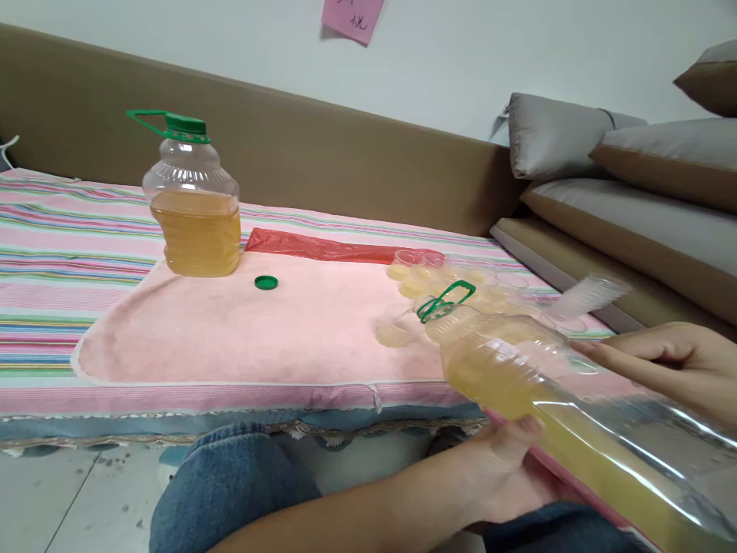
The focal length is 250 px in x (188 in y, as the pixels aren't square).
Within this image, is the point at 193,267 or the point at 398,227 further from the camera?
the point at 398,227

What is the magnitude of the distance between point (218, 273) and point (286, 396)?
28.5cm

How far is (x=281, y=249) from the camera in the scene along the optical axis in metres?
0.53

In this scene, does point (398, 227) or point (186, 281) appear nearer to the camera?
point (186, 281)

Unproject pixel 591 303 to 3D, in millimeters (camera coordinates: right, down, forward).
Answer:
(448, 72, 584)

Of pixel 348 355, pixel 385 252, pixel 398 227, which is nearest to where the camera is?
pixel 348 355

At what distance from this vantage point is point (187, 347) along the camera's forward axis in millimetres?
280

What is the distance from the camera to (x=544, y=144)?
71.0cm

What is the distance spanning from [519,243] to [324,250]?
65.4 cm

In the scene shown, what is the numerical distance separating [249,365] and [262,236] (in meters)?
0.37

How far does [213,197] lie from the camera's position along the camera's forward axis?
12.08 inches

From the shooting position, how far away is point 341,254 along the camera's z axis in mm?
571

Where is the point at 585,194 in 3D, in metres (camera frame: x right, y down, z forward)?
(0.542, -0.277, 0.724)

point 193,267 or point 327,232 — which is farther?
point 327,232

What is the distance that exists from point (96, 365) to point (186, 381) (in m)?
0.10

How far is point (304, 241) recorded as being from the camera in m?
0.58

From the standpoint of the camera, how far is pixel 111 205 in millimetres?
473

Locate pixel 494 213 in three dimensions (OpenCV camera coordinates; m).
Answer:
(0.430, -0.292, 0.947)

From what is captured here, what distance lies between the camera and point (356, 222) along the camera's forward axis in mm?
806

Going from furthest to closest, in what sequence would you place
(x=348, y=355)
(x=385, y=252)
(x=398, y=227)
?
(x=398, y=227) > (x=385, y=252) > (x=348, y=355)

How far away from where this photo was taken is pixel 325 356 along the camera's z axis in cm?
34.6

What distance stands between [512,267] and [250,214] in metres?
0.78

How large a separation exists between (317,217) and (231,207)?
411 millimetres
